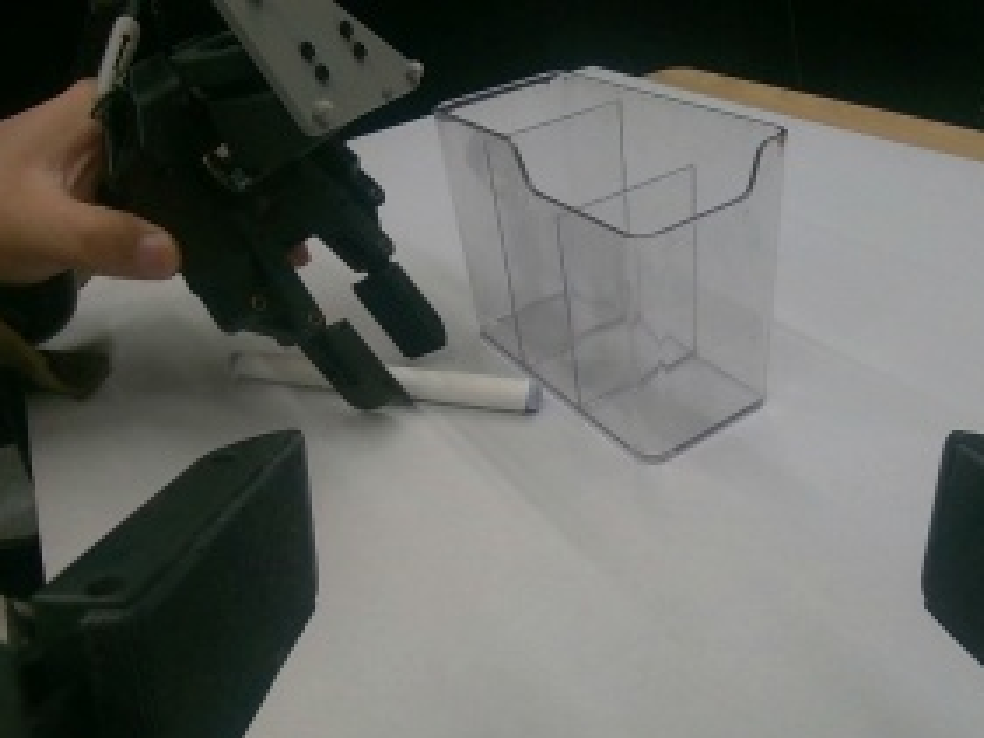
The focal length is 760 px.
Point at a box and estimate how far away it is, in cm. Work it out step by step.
Position in the image: (558, 131)
Endpoints: (588, 412), (614, 85)
Apparent span = sqrt((614 - 588)^2 + (412 - 85)^2) = 328 px
Physical span: about 12.5 cm
Depth = focal length * physical span / apparent span = 760 * 12.5 / 328 = 29.0 cm
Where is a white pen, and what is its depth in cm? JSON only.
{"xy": [492, 393], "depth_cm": 29.7}
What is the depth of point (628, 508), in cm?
25.4
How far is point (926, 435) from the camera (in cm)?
26.7
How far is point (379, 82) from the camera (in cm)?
25.5
